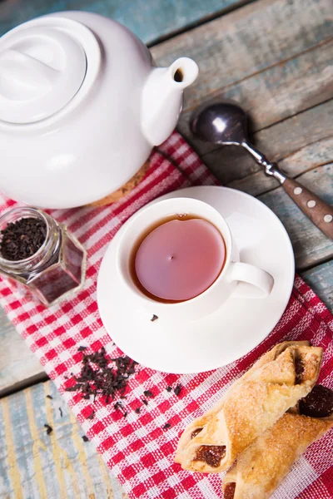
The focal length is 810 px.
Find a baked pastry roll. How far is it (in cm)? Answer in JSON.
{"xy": [250, 407], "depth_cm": 54.3}
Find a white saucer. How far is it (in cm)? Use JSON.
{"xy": [224, 321], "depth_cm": 59.6}
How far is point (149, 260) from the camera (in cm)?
59.7
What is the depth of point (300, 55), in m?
0.72
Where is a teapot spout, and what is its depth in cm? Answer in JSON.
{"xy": [165, 98], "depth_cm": 58.4}
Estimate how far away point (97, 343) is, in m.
0.65
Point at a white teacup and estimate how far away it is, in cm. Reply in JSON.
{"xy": [215, 289], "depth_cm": 55.9}
